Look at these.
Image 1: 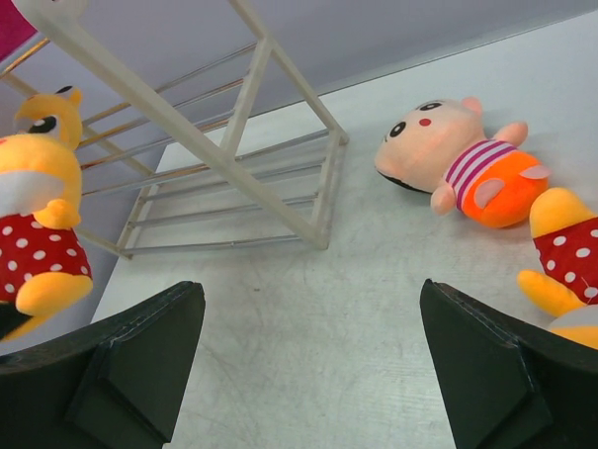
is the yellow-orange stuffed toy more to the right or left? left
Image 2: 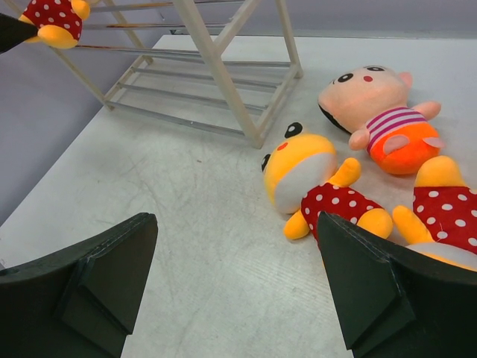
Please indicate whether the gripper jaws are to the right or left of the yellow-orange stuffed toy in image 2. left
